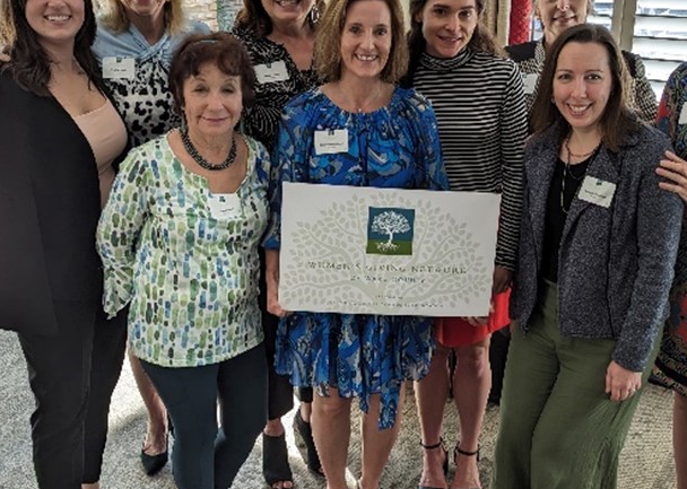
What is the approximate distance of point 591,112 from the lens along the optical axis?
195cm

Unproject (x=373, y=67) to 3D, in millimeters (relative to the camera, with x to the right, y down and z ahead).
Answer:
(77, -452, 2096)

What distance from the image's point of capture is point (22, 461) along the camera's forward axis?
2955 mm

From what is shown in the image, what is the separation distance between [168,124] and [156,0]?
0.38 metres

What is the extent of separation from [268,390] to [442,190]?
801mm

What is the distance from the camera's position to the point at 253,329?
219 centimetres

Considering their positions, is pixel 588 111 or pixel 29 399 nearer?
pixel 588 111

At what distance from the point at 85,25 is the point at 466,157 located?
3.46ft

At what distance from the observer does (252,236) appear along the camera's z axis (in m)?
2.12

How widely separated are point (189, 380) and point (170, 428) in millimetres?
865

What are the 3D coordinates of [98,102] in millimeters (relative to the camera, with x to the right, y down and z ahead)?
(-609, -355, 2096)

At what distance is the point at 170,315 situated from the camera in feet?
6.77

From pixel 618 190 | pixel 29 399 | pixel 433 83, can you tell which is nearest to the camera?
pixel 618 190

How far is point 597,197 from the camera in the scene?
1.93 metres

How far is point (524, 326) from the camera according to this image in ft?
7.15

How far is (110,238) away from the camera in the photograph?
2.03 metres

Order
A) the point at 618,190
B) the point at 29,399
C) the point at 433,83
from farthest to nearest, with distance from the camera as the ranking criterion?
1. the point at 29,399
2. the point at 433,83
3. the point at 618,190

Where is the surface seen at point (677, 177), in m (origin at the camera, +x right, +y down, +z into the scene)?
(0.78, -0.16, 1.88)

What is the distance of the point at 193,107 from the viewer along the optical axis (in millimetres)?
2027

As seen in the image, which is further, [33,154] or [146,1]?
[146,1]

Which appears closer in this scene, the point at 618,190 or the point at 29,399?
the point at 618,190

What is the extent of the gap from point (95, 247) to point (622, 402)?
1.39 metres

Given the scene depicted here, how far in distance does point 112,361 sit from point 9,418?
1159 mm
